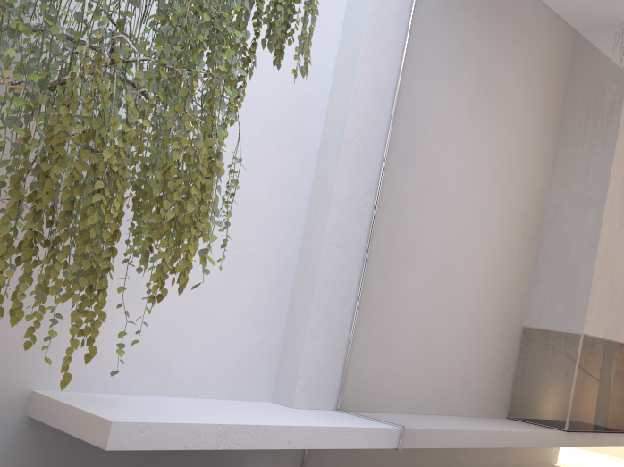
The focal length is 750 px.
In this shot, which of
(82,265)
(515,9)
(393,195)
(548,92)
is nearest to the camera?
(82,265)

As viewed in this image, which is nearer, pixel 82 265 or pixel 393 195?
pixel 82 265

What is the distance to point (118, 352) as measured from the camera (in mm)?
2767

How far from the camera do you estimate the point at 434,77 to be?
403 centimetres

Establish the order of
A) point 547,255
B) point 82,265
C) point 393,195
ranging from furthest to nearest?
point 393,195 > point 547,255 > point 82,265

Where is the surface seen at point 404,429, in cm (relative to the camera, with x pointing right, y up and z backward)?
(46, -97, -363)

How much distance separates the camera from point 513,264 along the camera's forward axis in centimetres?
335

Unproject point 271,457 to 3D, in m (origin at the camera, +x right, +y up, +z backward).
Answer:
(-0.20, -1.18, -4.02)

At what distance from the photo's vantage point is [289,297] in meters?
4.06

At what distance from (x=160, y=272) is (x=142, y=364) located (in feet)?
6.28

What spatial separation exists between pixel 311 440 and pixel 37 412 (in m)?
1.07

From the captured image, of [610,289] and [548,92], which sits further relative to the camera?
[548,92]

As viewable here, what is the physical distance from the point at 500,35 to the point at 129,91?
2.41 m

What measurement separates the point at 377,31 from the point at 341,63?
0.84 ft

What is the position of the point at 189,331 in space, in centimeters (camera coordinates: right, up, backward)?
(-55, -47, -372)

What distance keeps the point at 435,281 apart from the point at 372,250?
20.3 inches

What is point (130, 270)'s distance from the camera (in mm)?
3541

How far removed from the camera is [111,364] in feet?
11.5

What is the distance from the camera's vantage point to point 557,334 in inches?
121

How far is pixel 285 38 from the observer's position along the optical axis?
271 centimetres

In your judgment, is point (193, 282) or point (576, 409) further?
point (193, 282)

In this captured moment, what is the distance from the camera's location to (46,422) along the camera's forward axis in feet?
10.3

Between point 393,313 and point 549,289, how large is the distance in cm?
95
